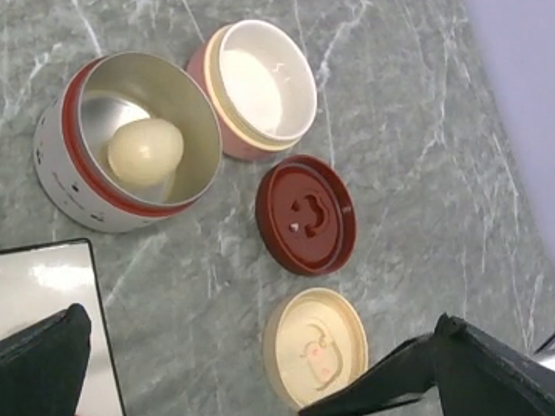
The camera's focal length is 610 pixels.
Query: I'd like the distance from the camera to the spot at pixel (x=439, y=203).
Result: Approximately 76.0 cm.
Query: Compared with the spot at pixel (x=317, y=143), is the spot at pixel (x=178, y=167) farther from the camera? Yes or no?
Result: No.
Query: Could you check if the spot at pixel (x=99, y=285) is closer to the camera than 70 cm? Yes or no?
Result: Yes.
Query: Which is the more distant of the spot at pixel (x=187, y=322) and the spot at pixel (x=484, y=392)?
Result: The spot at pixel (x=187, y=322).
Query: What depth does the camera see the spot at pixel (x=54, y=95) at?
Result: Approximately 46.0 cm.
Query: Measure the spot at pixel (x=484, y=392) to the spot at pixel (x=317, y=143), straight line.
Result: Approximately 53.8 cm.
